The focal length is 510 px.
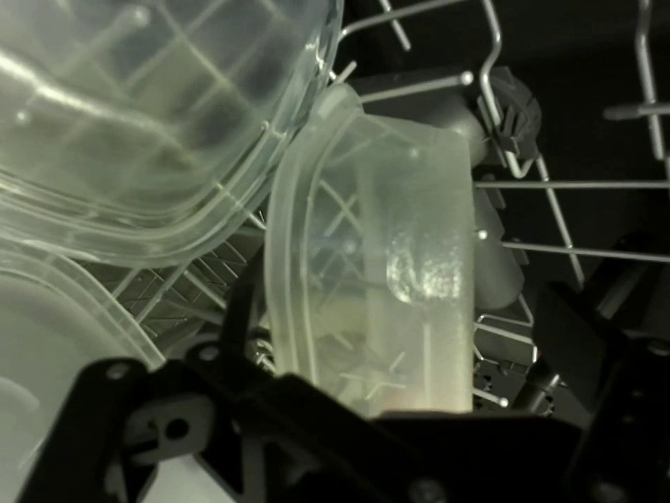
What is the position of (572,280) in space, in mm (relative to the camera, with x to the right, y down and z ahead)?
(155, 19, 347)

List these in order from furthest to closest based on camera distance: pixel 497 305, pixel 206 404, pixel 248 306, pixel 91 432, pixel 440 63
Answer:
pixel 497 305, pixel 440 63, pixel 248 306, pixel 206 404, pixel 91 432

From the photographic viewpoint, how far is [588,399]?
136mm

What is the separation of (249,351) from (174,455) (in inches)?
1.14

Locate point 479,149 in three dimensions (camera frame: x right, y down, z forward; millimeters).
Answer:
(67, -48, 245)

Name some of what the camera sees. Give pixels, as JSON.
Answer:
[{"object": "lunch box", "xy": [370, 266]}, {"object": "wire dish rack", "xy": [581, 186]}, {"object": "large clear tub", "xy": [99, 125]}]

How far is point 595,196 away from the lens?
287 mm

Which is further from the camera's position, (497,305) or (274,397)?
(497,305)

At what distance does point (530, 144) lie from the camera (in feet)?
0.795

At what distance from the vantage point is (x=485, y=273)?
350mm

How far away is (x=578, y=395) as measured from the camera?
0.141m

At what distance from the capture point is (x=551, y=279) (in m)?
0.357

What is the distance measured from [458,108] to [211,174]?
0.389ft

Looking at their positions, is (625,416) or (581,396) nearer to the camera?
(625,416)

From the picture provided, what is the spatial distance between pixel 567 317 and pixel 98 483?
0.123m

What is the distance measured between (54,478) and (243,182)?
0.130 metres

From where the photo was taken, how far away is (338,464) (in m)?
0.076

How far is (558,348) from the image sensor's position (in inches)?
5.97
